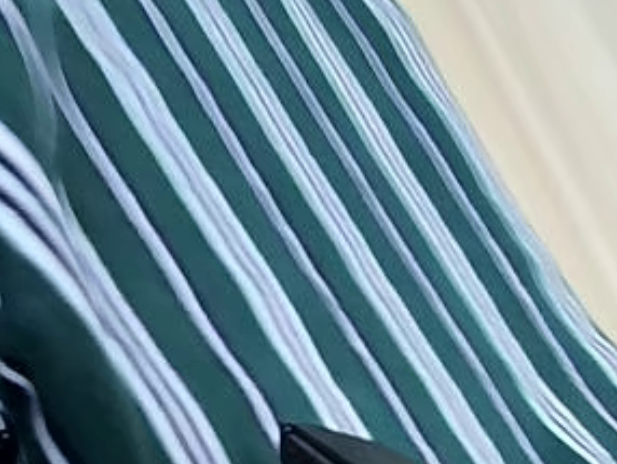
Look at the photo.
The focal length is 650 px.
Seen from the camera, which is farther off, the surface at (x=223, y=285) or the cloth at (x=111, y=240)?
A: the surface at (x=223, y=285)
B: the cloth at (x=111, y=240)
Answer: A
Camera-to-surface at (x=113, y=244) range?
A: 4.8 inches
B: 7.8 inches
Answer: A
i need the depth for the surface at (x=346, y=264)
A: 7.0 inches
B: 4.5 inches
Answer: A
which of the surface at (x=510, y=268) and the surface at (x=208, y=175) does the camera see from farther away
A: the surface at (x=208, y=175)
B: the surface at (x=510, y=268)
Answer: B
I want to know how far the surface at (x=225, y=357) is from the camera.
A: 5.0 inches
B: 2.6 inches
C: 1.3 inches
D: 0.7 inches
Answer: A
